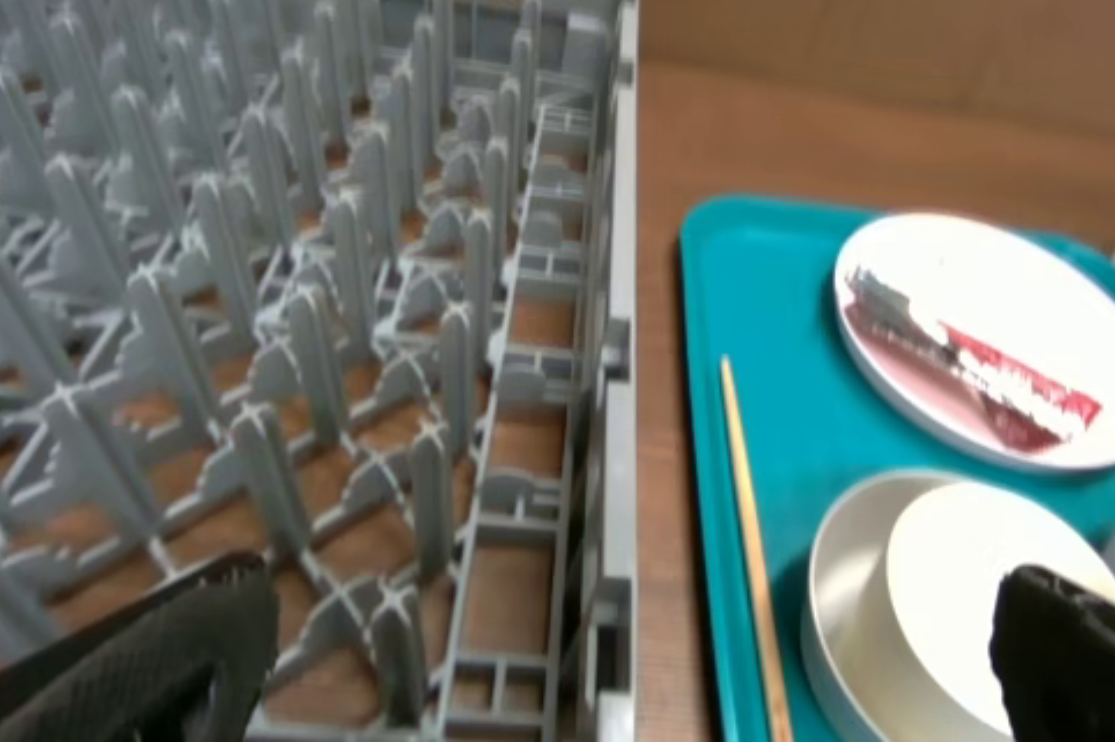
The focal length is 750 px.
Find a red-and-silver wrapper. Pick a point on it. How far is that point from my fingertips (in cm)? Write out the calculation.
Where the fingertips would meet: at (630, 594), depth ≈ 9.5 cm
Red-and-silver wrapper: at (1039, 414), depth ≈ 35.3 cm
Forward = object depth − fingertip depth = 35.3 − 9.5 = 25.8 cm
Right of the fingertips ≈ 19.0 cm
Down from the fingertips ≈ 0.7 cm
Total distance = √(forward² + right² + down²) = √(25.8² + 19.0² + 0.7²) = 32.0 cm
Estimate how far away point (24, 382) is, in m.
0.304
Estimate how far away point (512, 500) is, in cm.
30.0
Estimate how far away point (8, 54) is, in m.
0.422
